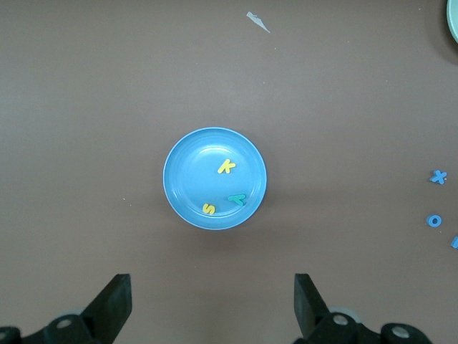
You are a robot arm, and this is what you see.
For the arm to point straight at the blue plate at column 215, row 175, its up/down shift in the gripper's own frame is 27 mm up.
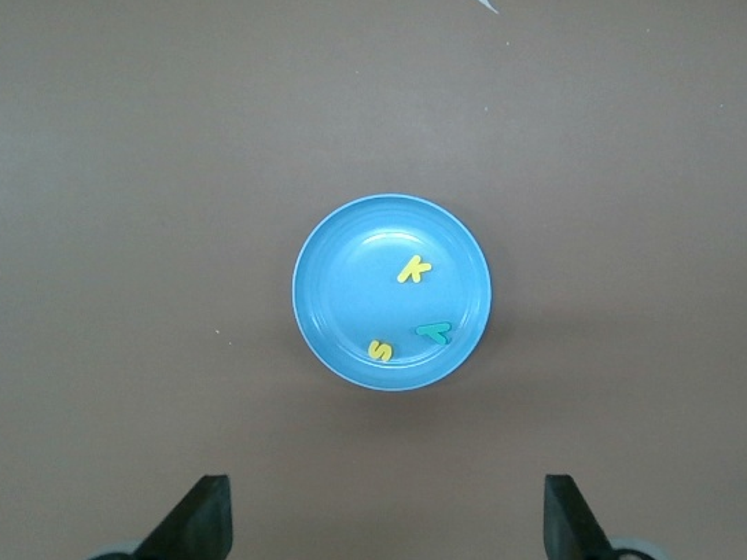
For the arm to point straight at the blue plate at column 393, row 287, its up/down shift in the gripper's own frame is 27 mm up.
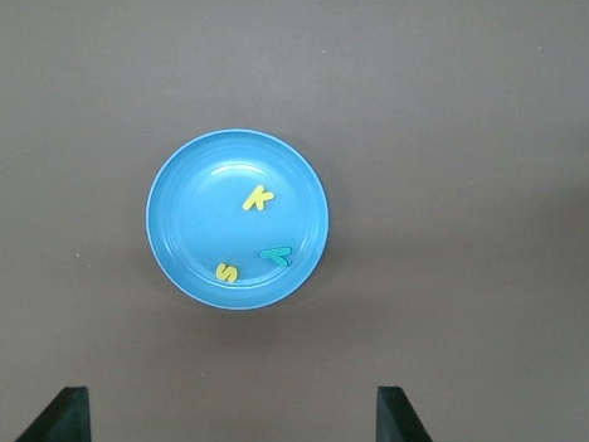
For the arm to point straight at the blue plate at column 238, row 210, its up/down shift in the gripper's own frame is 31 mm up.
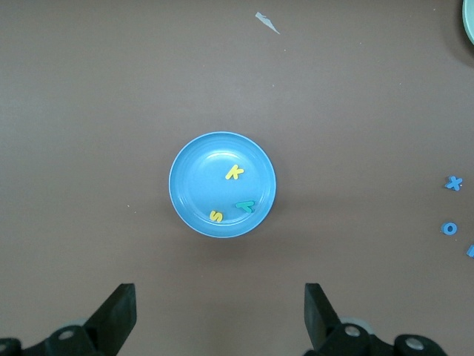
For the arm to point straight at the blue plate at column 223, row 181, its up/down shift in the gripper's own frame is 28 mm up.
